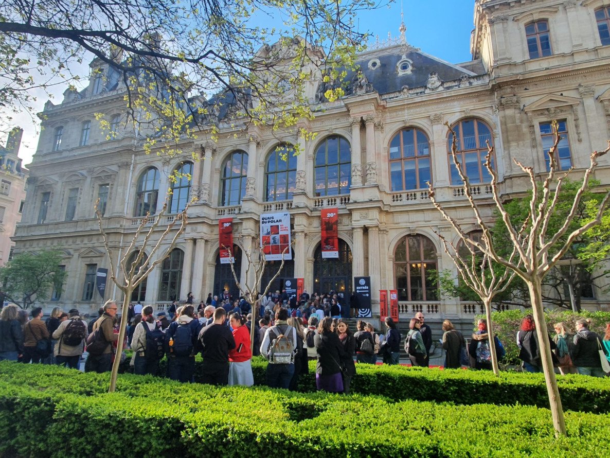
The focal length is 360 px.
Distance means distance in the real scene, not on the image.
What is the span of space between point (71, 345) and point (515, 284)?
15291 millimetres

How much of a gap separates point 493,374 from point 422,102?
61.3 feet

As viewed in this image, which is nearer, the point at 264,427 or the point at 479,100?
the point at 264,427

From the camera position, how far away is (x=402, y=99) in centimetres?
2198

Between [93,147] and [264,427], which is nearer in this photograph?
[264,427]

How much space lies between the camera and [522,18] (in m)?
20.6

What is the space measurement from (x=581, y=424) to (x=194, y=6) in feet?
31.8

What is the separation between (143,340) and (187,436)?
416 centimetres

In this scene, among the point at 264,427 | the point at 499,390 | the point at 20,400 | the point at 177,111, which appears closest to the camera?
the point at 264,427

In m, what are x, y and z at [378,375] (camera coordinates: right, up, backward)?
(1.47, -2.94, -7.13)

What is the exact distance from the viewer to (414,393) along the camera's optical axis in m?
6.80

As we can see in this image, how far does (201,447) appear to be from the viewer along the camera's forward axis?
3641mm

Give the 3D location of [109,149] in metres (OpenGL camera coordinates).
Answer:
(-15.67, 6.38, -28.55)

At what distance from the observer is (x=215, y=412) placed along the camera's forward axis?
4.17 m

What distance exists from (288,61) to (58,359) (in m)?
22.9

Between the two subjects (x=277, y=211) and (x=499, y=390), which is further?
(x=277, y=211)

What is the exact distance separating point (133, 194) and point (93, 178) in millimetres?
4107

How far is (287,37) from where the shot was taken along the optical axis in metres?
8.32

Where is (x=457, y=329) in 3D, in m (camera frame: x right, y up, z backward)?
(7.62, -5.00, -17.78)

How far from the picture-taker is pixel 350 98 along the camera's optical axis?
22.0 metres

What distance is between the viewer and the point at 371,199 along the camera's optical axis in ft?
65.7

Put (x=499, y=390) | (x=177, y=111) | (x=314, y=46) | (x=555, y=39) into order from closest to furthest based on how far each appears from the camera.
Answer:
(x=499, y=390) < (x=314, y=46) < (x=177, y=111) < (x=555, y=39)

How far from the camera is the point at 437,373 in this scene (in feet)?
22.8
